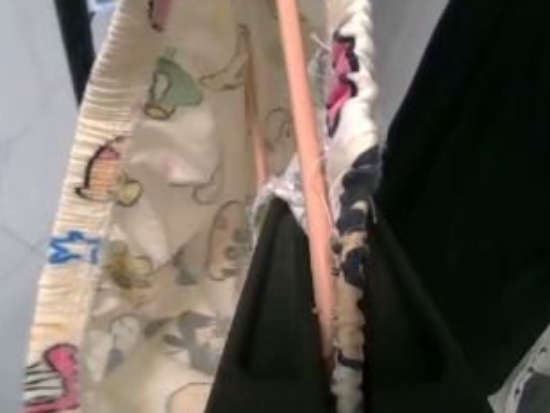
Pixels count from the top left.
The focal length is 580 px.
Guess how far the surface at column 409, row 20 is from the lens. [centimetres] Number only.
125.6
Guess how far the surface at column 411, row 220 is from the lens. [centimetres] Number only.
66.9
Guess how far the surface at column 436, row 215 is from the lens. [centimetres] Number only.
62.6
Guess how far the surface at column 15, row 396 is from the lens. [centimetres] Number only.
105.6
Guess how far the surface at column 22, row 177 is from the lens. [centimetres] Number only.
134.0
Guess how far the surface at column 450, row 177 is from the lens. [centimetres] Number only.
59.8
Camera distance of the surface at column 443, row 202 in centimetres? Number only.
61.4
